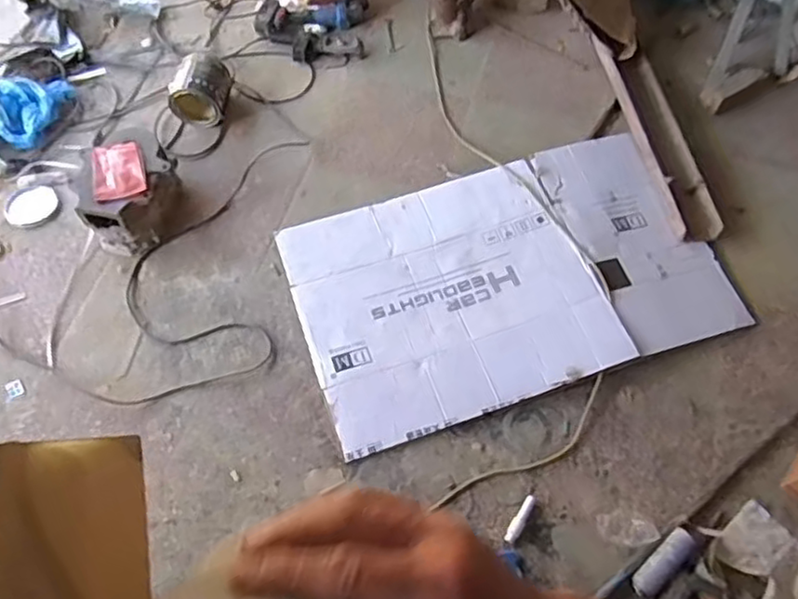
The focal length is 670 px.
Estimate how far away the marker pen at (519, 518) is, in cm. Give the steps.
Edges: (533, 495), (507, 543)
True size across the view ≈ 12.0 cm
Size in the image = √((533 − 507)² + (543 − 495)²) = 55 px
Depth = focal length × true size / size in the image = 670 × 12.0 / 55 = 146.2 cm
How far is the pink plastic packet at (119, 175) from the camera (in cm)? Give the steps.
Edges: (91, 177), (145, 168)
True size across the view ≈ 14.0 cm
Size in the image = √((145 − 91)² + (177 − 168)²) = 55 px
Depth = focal length × true size / size in the image = 670 × 14.0 / 55 = 170.5 cm
